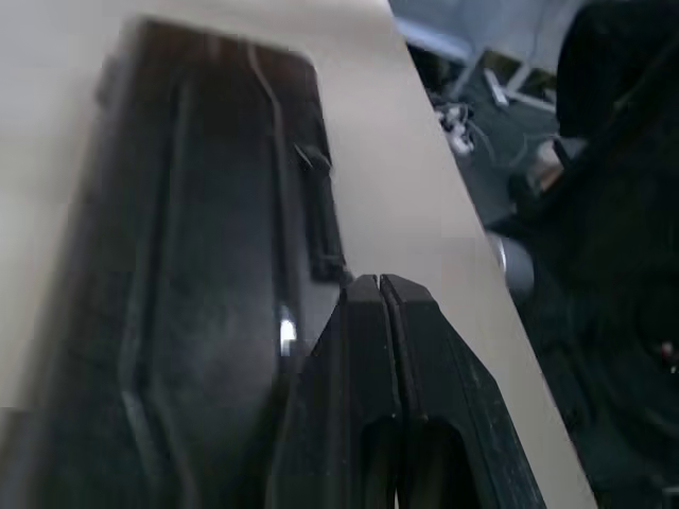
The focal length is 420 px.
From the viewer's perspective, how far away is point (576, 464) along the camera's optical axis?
14.5 cm

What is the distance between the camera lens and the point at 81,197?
0.135 m

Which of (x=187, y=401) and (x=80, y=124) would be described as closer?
(x=187, y=401)

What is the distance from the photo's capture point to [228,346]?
107mm

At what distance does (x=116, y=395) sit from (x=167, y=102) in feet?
0.351

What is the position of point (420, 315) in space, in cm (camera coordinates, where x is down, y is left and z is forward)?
(1.0, -1.4, 7.1)

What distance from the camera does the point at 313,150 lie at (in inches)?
6.66

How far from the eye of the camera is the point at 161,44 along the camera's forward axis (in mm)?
174

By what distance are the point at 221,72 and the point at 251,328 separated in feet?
0.385

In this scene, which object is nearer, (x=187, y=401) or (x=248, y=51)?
(x=187, y=401)

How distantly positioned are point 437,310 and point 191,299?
2.69 inches

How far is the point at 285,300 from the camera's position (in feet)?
0.399

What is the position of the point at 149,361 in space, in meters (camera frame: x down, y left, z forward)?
(0.025, 0.046, 0.100)

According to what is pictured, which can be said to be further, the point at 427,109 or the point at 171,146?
the point at 427,109

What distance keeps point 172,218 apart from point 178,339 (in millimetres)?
39

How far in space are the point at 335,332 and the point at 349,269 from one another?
8.7cm

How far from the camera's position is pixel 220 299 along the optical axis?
114 mm

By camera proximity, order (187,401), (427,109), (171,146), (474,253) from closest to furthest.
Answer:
(187,401) < (171,146) < (474,253) < (427,109)

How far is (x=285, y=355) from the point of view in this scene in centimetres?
11.0

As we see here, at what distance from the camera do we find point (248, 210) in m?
0.137

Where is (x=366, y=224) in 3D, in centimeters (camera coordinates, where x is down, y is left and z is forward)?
(-1.3, -1.1, 17.4)

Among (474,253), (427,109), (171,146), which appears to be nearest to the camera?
(171,146)

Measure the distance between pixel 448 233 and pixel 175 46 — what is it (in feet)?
0.471
